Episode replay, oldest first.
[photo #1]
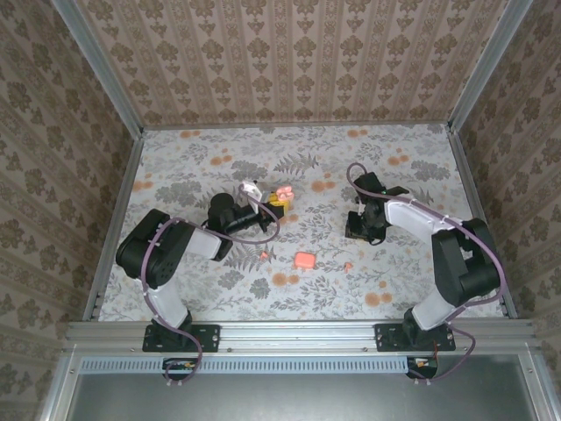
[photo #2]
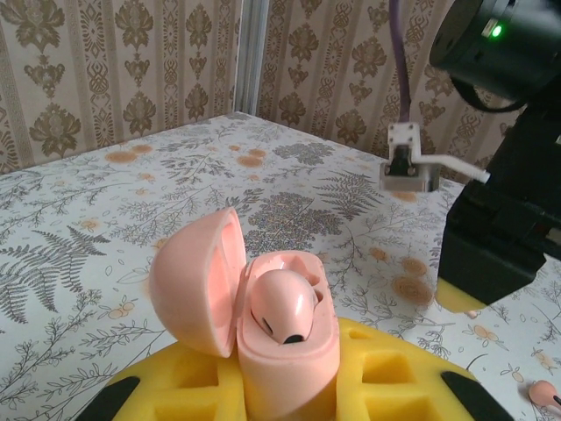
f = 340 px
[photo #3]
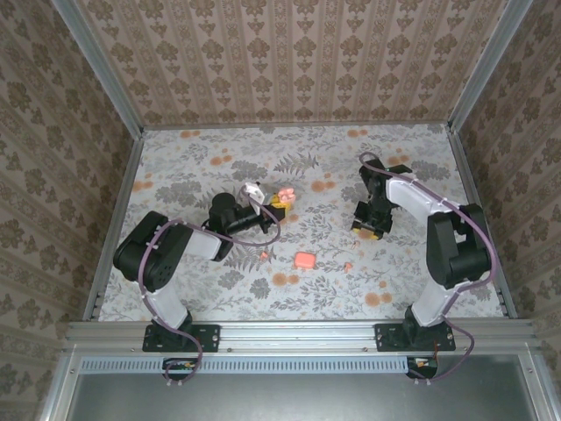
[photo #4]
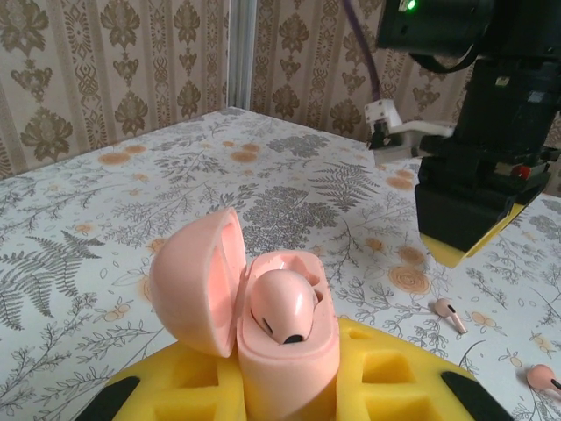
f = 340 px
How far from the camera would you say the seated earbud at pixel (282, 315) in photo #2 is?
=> 6.2 cm
